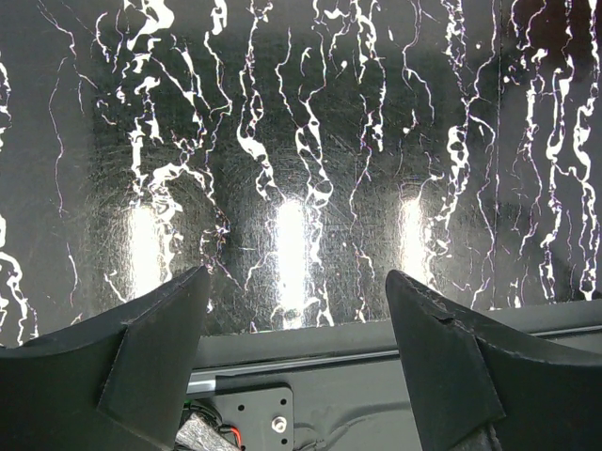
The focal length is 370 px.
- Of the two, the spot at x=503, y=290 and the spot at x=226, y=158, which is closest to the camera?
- the spot at x=226, y=158
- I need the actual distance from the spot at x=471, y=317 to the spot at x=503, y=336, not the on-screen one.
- 0.5 inches
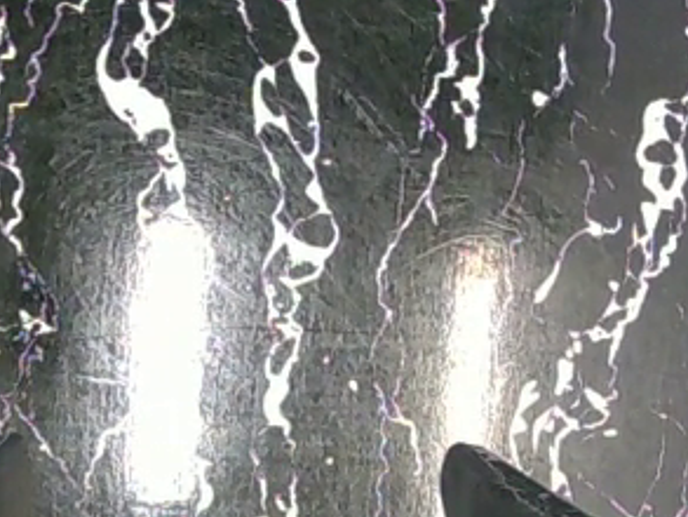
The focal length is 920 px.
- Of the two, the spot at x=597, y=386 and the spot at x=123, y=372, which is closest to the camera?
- the spot at x=123, y=372
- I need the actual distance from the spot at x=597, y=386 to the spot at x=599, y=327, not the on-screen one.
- 1.0 inches
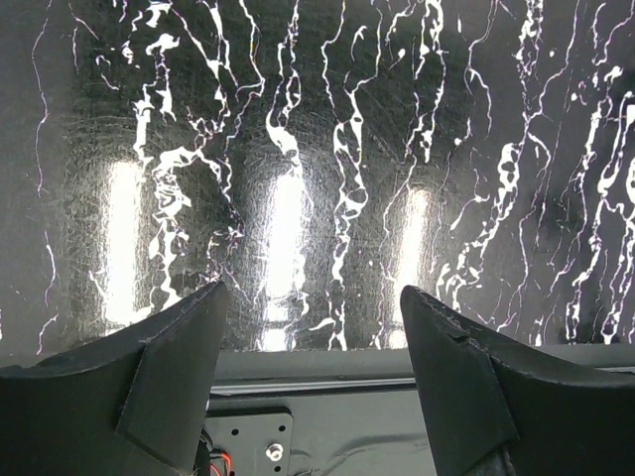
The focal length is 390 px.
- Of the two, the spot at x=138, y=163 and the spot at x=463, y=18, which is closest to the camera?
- the spot at x=138, y=163
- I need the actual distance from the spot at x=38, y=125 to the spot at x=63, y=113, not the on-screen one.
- 0.7 inches
